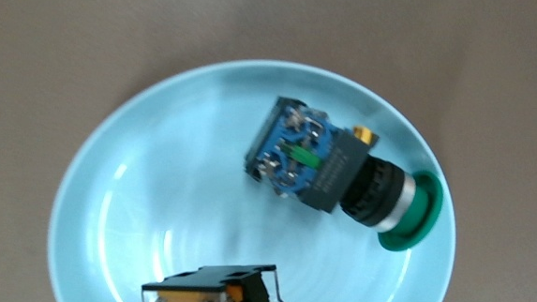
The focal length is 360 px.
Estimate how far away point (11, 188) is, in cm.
17.1
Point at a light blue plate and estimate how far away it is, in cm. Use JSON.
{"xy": [157, 200], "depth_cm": 17.4}
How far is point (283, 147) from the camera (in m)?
0.138
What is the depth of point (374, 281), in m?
0.191
